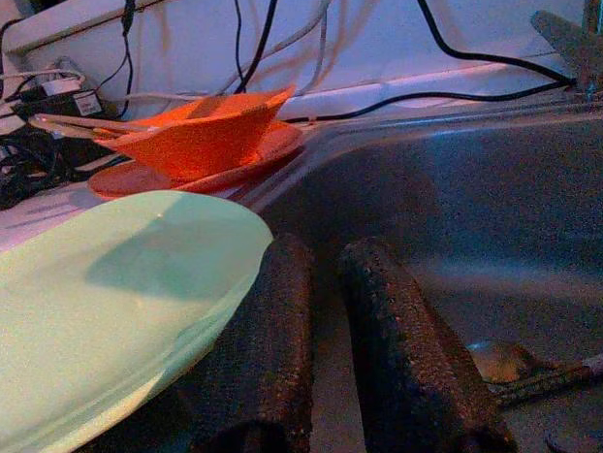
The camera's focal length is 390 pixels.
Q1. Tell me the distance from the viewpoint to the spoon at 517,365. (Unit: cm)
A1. 31.5 cm.

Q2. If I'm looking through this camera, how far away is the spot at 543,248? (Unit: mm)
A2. 372 mm.

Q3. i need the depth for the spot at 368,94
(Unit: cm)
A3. 47.2 cm.

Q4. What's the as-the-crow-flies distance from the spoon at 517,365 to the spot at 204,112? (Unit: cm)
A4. 40.3 cm.

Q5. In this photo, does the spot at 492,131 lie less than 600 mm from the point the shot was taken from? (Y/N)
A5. Y.

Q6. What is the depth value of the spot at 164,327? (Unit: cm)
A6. 16.6 cm.

